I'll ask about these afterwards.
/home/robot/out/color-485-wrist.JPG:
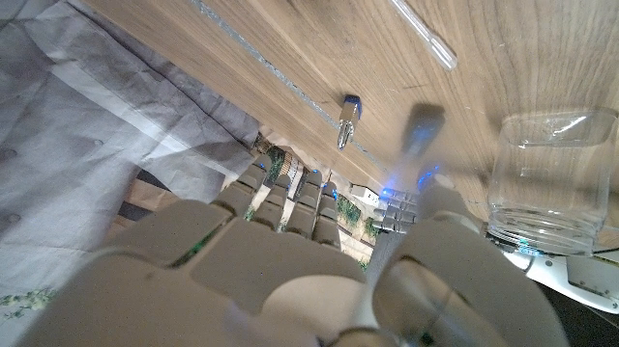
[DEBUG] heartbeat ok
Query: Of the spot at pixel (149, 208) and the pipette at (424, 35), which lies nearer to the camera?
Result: pipette at (424, 35)
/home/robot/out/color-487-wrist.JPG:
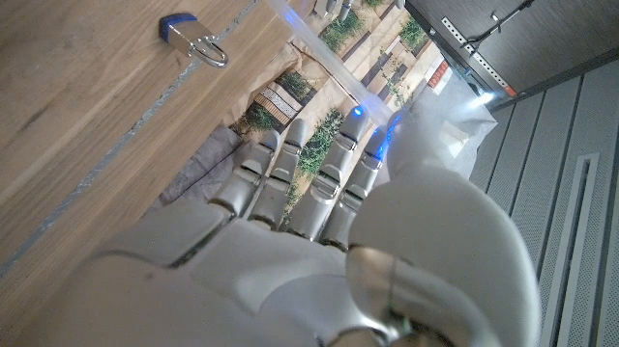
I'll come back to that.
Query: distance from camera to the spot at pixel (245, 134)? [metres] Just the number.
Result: 0.630
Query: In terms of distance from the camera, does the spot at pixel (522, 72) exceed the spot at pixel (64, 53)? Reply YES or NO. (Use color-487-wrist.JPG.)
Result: YES.
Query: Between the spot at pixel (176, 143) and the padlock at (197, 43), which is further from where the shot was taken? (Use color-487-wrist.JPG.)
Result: spot at pixel (176, 143)
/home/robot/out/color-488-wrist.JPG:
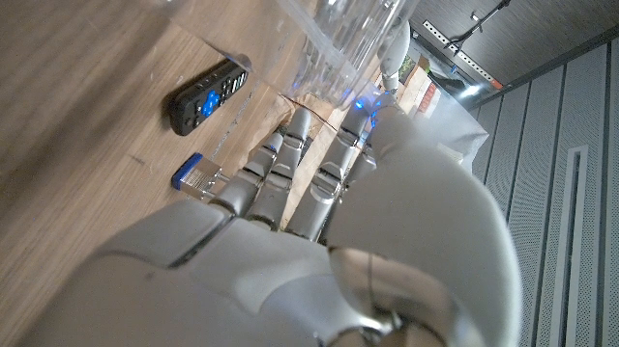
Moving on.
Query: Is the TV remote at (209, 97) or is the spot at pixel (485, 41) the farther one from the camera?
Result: spot at pixel (485, 41)
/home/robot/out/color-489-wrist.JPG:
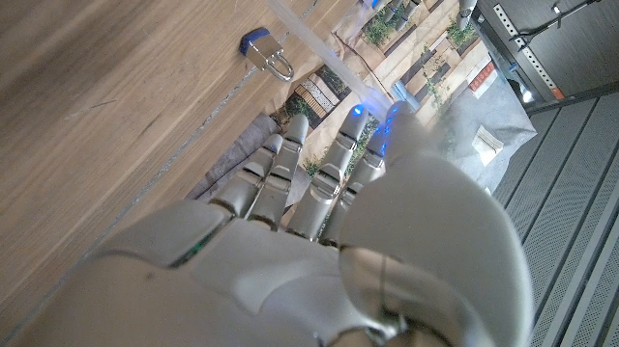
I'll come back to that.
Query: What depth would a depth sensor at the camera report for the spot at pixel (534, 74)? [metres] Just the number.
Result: 1.727
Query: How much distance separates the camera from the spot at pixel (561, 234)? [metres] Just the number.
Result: 1.209
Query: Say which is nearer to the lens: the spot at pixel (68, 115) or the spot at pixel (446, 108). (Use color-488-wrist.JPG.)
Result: spot at pixel (68, 115)
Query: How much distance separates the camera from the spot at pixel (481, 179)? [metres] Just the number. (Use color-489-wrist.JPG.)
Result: 0.812
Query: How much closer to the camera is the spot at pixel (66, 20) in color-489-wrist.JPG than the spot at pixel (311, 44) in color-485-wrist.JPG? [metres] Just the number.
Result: 0.147
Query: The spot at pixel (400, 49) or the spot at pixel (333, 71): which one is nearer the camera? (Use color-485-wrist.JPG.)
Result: spot at pixel (400, 49)
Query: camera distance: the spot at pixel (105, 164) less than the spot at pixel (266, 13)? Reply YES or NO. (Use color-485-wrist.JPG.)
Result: NO.
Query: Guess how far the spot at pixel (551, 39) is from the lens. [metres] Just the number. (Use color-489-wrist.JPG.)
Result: 1.506
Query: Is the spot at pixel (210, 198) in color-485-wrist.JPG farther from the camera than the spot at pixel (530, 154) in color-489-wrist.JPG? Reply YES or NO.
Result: NO.
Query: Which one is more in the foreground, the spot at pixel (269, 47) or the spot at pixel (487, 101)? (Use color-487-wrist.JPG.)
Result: spot at pixel (269, 47)
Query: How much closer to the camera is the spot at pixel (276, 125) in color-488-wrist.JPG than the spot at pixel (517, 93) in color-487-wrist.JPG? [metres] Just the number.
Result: 1.135
